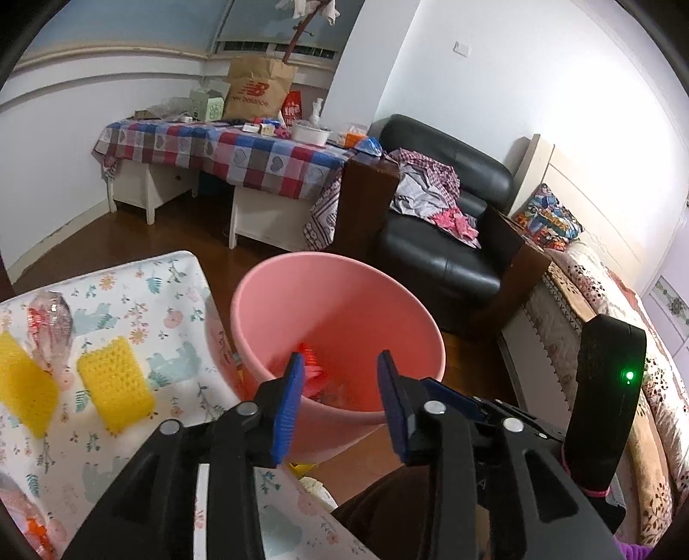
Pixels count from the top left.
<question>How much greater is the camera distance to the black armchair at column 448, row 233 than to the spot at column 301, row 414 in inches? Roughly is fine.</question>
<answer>34</answer>
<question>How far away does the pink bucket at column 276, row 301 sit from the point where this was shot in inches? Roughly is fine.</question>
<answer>13</answer>
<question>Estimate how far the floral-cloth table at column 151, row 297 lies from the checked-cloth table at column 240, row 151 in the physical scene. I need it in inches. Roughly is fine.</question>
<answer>32</answer>
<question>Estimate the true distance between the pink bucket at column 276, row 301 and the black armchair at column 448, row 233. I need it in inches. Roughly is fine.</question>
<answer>37</answer>
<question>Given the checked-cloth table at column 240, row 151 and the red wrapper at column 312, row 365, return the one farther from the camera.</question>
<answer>checked-cloth table</answer>
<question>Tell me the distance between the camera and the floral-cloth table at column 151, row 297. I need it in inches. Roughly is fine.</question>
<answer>9</answer>
